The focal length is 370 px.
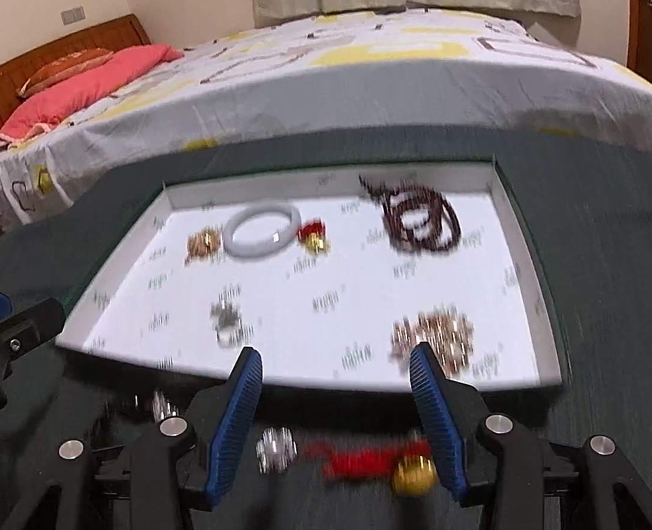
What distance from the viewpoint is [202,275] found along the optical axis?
0.281m

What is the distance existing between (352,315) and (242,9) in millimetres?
2076

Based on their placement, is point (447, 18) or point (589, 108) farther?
point (447, 18)

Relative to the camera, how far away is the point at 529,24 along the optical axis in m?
1.322

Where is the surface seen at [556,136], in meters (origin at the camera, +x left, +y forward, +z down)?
(-0.313, 0.404, -0.176)

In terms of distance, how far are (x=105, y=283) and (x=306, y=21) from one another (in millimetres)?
1741

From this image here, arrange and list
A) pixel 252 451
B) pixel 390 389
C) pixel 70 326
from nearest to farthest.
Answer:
pixel 390 389, pixel 252 451, pixel 70 326

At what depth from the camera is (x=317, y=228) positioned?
28.7 cm

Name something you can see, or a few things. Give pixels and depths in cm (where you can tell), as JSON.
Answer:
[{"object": "red-and-gold charm", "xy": [314, 235], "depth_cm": 28.4}, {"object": "shallow white tray", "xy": [549, 336], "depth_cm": 16.1}, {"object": "dark bead string", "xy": [421, 220]}, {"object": "gold bell", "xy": [415, 476], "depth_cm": 14.1}, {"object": "silver bead", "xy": [276, 451], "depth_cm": 16.3}, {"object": "white bangle", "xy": [263, 230]}]

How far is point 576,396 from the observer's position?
154mm

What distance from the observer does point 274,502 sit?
148mm

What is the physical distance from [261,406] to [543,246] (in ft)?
0.742

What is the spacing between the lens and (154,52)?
4.347ft

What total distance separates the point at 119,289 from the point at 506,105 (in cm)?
52.3

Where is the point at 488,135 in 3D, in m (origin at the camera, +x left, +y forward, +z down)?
(-0.211, 0.424, -0.170)

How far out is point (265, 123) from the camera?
54.4cm

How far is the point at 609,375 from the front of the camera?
15.5 centimetres

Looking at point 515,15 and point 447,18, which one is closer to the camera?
point 447,18
